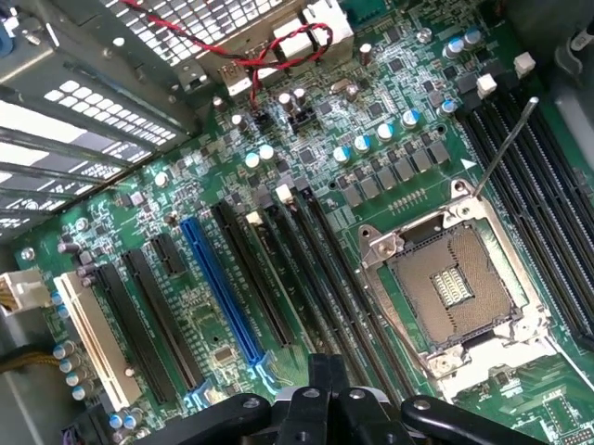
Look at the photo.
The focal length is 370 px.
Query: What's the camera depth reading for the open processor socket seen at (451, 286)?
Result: about 201 mm
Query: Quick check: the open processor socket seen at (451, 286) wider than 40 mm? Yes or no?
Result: yes
